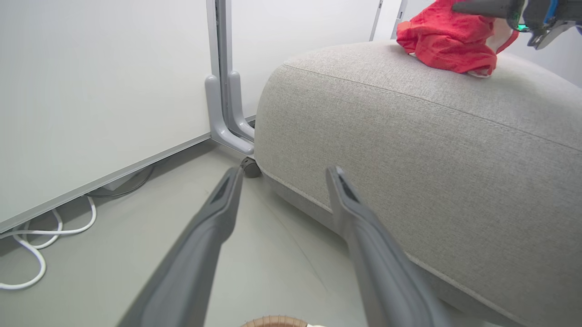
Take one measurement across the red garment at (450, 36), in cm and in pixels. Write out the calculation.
Physical span ≈ 12.4 cm
Opposite edges: (413, 18), (496, 58)
Span in the image = √((496 − 413)² + (58 − 18)²) = 92 px
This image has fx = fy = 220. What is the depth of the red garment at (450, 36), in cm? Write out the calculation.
Distance from the camera = focal length × physical span / span in the image = 220 × 12.4 / 92 = 29.7 cm
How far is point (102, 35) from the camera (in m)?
0.36
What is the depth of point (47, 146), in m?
0.36
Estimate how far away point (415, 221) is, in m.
0.29
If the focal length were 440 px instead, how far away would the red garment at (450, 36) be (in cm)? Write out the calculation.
Distance from the camera = focal length × physical span / span in the image = 440 × 12.4 / 92 = 59.3 cm
